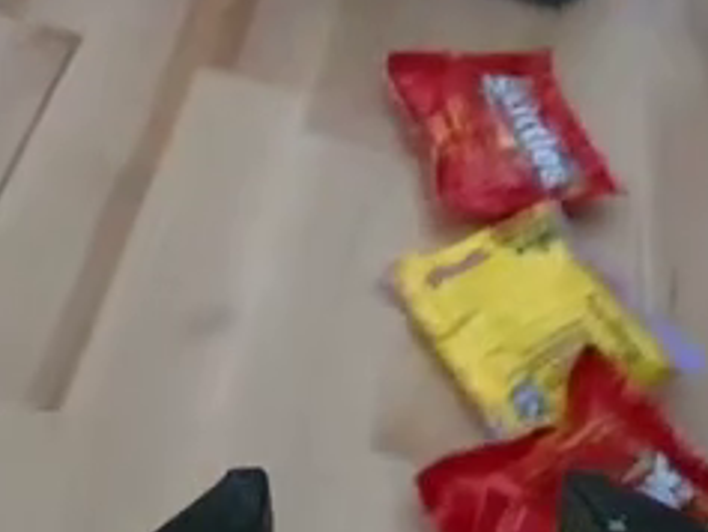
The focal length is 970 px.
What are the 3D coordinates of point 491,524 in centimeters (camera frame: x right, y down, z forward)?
(3.7, 6.9, 25.6)

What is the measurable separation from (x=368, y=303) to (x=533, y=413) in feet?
0.210

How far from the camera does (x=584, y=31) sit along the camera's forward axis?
43.2 centimetres

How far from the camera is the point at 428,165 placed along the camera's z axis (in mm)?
359

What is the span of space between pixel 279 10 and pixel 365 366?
170mm

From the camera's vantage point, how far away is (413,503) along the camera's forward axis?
271 millimetres

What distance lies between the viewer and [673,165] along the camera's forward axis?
388mm

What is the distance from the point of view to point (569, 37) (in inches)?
16.80

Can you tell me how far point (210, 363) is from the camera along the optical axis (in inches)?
11.28

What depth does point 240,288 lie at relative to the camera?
306 mm

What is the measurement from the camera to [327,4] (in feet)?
1.329

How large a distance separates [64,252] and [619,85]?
0.241 meters

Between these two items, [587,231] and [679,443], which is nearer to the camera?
[679,443]

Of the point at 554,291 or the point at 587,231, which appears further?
the point at 587,231

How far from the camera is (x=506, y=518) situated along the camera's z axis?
0.257 metres

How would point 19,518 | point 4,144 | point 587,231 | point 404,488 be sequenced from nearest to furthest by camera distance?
point 19,518 → point 404,488 → point 4,144 → point 587,231

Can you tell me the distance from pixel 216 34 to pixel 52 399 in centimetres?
17.2

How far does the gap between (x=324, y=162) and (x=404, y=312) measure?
68 millimetres

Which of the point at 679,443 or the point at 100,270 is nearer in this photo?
the point at 679,443

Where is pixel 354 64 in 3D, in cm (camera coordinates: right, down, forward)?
(0.0, -7.8, 38.6)

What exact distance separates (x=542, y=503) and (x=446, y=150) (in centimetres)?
14.3

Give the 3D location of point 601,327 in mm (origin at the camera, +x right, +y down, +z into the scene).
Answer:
(76, 19, 299)

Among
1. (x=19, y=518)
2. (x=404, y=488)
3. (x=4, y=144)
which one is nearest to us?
(x=19, y=518)
